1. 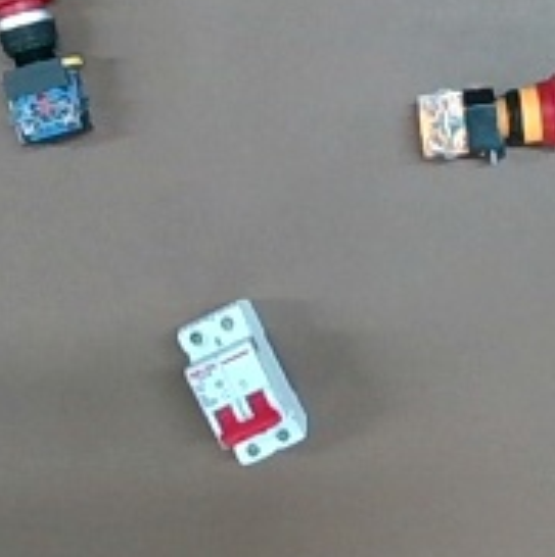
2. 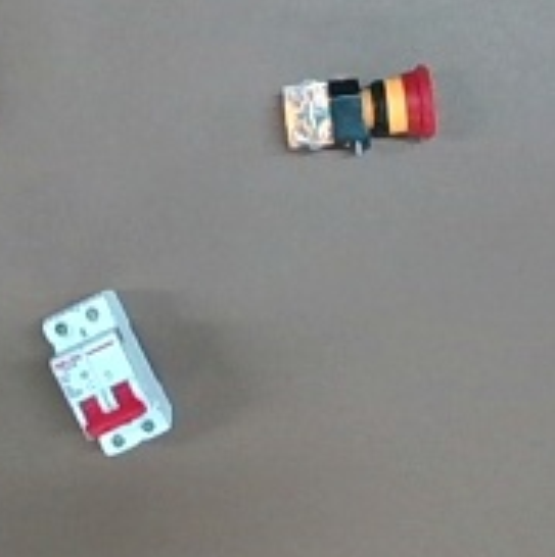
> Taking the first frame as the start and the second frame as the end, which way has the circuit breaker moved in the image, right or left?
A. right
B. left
B
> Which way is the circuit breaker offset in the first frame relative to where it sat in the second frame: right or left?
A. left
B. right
B
